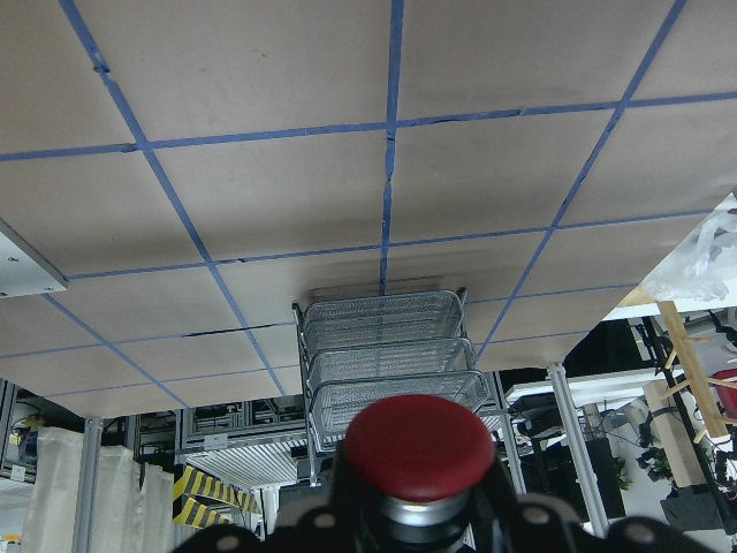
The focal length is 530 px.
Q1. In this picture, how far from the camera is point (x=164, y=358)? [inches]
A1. Close to 40 in.

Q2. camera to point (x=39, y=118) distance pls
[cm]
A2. I'd estimate 47 cm.

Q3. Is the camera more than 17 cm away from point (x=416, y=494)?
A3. nope

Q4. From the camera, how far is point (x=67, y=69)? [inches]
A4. Around 17 in.

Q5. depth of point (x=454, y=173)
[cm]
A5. The camera is 61 cm from point (x=454, y=173).

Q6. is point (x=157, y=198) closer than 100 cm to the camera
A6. yep

